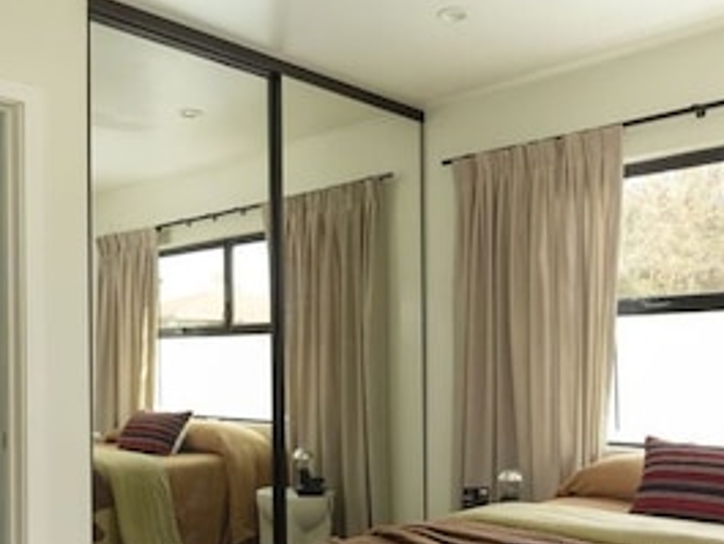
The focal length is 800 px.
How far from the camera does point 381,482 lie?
4096 millimetres

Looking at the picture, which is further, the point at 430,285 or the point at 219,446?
the point at 430,285

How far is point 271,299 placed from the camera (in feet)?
11.9

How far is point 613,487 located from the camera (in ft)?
10.1

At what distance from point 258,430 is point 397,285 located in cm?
120

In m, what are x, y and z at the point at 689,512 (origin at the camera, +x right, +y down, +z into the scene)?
(1.13, 0.83, 2.65)

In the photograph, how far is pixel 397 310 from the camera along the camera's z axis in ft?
14.3

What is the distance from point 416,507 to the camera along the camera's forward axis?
4.24 m

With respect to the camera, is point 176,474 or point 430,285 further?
point 430,285

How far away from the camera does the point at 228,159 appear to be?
3696mm

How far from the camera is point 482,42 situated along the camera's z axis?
141 inches

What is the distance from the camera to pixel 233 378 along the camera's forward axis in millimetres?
3582

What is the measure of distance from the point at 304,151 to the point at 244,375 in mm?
1112

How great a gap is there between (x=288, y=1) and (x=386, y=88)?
1.10 m

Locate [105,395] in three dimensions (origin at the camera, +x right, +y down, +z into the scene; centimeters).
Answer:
(-98, 48, 307)

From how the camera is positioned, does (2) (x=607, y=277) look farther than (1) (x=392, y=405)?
No

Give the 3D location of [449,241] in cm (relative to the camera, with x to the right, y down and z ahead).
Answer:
(46, -14, 424)

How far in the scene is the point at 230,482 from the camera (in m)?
3.58

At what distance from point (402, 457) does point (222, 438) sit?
1125 millimetres

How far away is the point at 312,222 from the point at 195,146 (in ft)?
2.14

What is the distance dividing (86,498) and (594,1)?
2.67 m
